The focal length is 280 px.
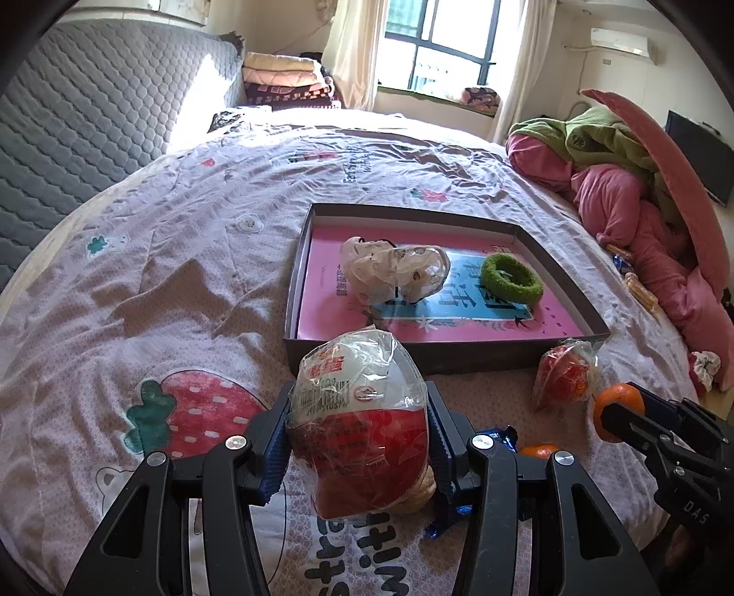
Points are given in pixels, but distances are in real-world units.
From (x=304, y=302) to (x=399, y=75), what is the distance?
3572 millimetres

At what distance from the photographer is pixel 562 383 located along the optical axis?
0.16 m

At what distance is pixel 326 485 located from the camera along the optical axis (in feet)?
0.27

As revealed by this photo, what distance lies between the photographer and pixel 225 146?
1.853ft

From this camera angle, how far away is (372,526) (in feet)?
0.41

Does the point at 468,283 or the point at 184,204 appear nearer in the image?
the point at 468,283

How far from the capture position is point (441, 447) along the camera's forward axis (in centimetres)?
8.1

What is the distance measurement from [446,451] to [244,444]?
0.06 meters

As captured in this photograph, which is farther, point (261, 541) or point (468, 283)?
point (468, 283)

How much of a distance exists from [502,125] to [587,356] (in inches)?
120.72

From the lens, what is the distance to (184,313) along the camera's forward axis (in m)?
0.22

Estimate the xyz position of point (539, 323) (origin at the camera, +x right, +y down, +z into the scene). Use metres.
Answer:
(0.179, 0.009, 0.247)

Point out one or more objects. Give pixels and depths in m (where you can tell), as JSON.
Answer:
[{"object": "dark shallow box", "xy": [459, 355], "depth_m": 0.189}, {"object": "crumpled plastic bag", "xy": [397, 268], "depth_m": 0.212}, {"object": "smaller orange", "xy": [542, 450], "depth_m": 0.143}, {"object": "green hair ring", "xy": [512, 278]}]

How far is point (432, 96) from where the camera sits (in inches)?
84.60

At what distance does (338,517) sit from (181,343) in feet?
0.59

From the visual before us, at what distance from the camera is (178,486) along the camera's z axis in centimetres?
5.8

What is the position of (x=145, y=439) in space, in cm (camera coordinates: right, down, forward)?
(-14.3, 8.3, 13.2)

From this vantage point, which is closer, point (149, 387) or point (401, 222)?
point (149, 387)
